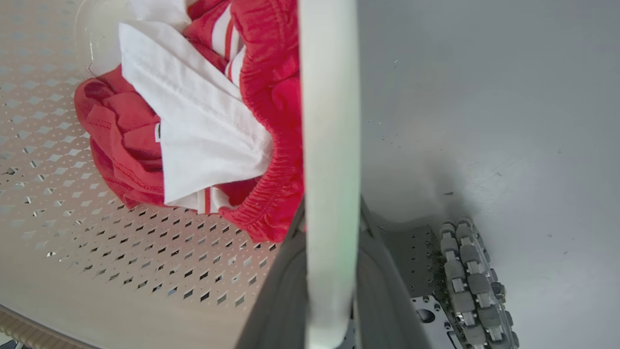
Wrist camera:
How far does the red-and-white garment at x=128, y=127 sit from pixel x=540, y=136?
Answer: 33.1 centimetres
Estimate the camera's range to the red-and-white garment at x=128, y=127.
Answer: 24.4 centimetres
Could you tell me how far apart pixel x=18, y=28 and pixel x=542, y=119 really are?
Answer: 42.0 centimetres
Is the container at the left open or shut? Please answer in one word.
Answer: Open
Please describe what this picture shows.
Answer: A perforated, light-coloured basket holding red and white clothing stands on a grey surface, with a pale vertical bar in the foreground and part of a tracked device at the lower right.
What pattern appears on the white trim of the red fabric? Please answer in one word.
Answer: Stripes
